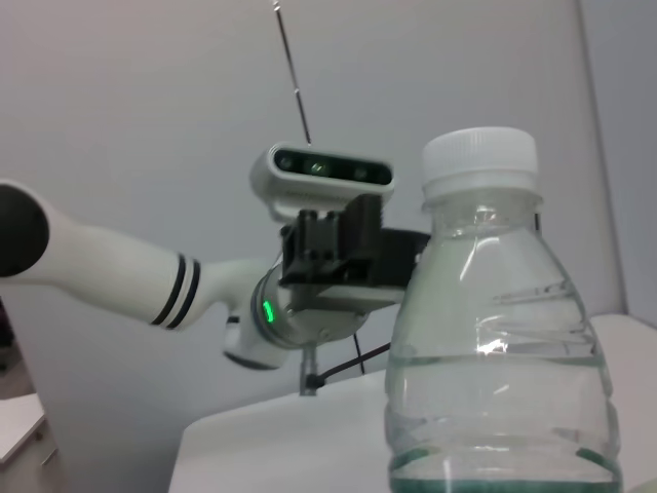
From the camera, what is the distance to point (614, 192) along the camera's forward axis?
0.791m

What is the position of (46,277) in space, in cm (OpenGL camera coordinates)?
(-18.9, -1.9, -41.1)

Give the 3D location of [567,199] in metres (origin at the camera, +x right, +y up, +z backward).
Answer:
(0.298, 0.062, -0.805)

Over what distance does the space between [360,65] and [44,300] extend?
467mm

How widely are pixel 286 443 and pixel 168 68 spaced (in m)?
0.445

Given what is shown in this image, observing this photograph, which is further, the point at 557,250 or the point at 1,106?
the point at 557,250

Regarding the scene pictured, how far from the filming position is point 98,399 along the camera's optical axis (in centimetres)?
77.0

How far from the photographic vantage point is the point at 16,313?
2.408 ft

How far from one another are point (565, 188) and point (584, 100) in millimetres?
111

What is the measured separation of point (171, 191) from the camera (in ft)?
2.440

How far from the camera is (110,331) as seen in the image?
757 millimetres

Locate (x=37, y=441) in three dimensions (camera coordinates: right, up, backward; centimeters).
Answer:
(-68.7, -44.5, -144.8)

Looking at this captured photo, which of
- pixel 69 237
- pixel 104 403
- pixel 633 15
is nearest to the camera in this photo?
pixel 69 237

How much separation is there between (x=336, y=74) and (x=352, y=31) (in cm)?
5.4

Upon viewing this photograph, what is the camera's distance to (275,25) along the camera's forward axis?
2.409 feet

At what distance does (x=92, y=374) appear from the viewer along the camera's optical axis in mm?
763

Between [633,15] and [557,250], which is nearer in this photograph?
[633,15]

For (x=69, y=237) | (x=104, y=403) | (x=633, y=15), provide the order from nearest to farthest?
1. (x=69, y=237)
2. (x=633, y=15)
3. (x=104, y=403)

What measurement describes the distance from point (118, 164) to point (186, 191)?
81 millimetres

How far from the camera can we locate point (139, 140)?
2.384 feet

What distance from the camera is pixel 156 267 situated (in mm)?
440

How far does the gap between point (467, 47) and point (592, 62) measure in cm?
15.6

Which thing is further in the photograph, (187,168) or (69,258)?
(187,168)
